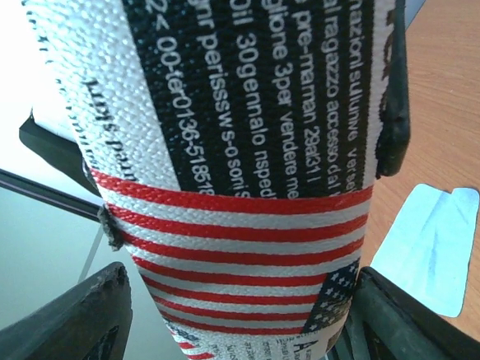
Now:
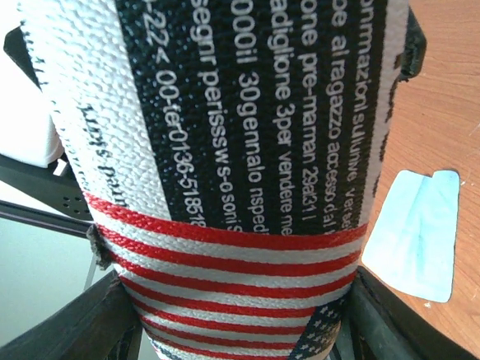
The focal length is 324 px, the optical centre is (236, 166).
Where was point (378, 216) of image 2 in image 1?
[390, 226]
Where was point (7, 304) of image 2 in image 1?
[9, 276]
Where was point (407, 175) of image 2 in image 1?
[425, 188]
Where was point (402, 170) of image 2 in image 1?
[419, 183]
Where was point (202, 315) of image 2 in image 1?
moved
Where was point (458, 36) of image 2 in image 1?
out of view
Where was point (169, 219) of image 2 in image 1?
moved
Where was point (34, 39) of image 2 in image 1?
moved
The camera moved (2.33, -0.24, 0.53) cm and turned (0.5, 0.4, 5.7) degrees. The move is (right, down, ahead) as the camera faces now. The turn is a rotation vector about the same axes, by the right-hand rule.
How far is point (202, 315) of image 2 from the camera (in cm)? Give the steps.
Same point in image 1: it moved, so can't triangulate
Depth by eye ≈ 6.3 cm
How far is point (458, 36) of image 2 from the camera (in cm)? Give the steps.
Same point in image 1: out of view, so can't triangulate
Depth by eye ≈ 39.1 cm
